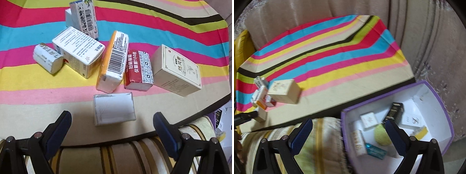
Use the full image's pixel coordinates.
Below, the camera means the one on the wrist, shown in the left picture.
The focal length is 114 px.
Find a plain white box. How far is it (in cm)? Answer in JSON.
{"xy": [113, 108], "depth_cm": 11.3}
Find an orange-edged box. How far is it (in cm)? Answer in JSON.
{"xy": [113, 61], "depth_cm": 12.1}
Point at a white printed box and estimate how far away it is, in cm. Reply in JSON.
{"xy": [78, 51], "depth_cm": 12.8}
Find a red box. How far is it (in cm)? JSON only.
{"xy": [139, 68], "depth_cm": 15.3}
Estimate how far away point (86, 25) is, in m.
0.154
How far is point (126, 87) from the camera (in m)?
0.162
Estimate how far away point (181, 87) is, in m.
0.166
